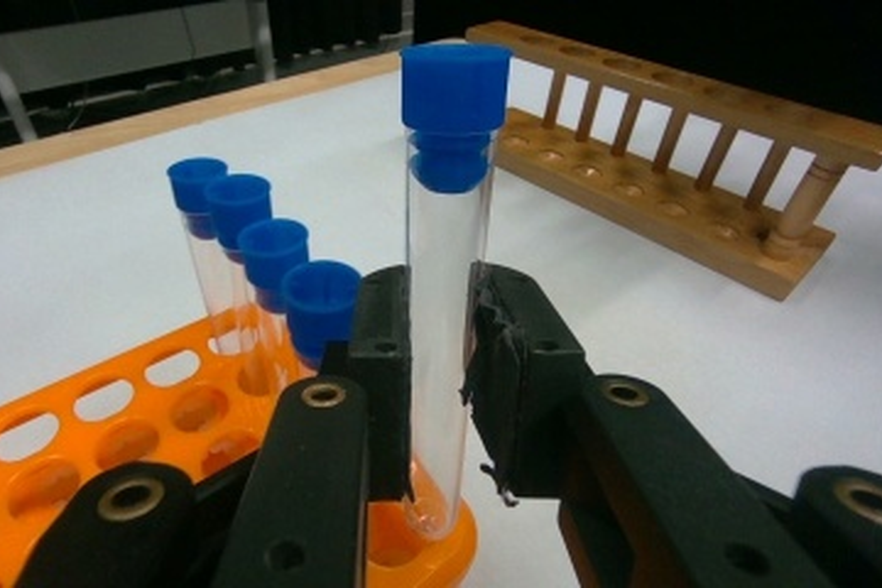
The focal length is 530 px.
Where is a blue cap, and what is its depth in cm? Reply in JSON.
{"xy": [322, 282], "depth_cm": 9.4}
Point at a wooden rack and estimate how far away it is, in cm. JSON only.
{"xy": [750, 241], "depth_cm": 30.1}
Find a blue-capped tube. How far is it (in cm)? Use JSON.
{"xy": [454, 74], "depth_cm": 6.6}
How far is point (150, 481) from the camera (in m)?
0.061
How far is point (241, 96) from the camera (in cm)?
52.7
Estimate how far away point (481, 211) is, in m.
0.077
